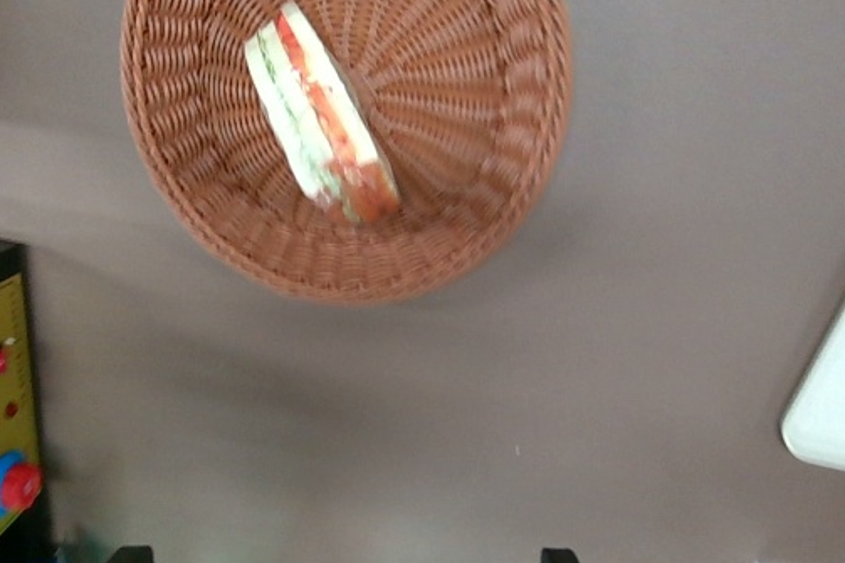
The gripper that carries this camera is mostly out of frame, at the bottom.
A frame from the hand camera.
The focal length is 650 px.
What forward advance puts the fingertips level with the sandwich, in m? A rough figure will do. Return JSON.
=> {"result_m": 0.25}
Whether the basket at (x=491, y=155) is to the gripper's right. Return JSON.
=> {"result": true}
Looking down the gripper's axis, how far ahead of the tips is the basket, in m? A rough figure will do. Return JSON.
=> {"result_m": 0.33}
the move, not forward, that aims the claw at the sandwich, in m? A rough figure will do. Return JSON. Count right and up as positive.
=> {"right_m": -0.03, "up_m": 0.15}
